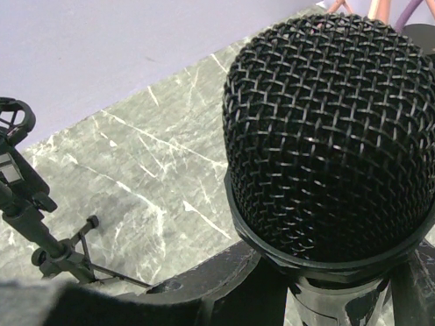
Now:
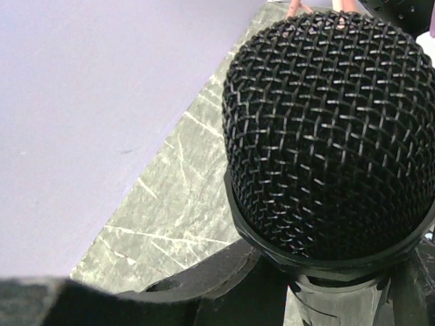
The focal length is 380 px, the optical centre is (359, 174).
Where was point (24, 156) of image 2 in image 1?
[71, 15]
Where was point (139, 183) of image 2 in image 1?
[148, 90]
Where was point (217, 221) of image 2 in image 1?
[204, 139]
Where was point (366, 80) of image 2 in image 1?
moved
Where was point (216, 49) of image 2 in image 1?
[258, 18]
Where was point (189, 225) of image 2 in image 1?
[178, 134]
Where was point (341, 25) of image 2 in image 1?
moved
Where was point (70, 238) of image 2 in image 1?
[68, 105]
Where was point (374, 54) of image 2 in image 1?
moved
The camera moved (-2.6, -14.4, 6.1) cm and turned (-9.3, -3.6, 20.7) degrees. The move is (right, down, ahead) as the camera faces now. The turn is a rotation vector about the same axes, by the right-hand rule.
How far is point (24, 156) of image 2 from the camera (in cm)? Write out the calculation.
Match in image 1: (71, 15)
Lens distortion: too large to triangulate
Depth ≈ 50.9 cm
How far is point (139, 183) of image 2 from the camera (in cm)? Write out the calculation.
Match in image 1: (148, 90)
Lens distortion: small
Without the rotation = (148, 90) rotated by (9.3, 3.6, -20.7) degrees = (145, 106)
Shift in y = 106 − 183 = -77 px
Pixels from centre = 106 − 174 = -68 px
Depth = (focal length × move down − pixels from centre × move ahead) ÷ shift = (380 × (-14.4) − (-68) × 6.1) ÷ (-77) = (-5472 − (-414.8)) ÷ (-77) = -5057.2 ÷ (-77) = 65.7 cm
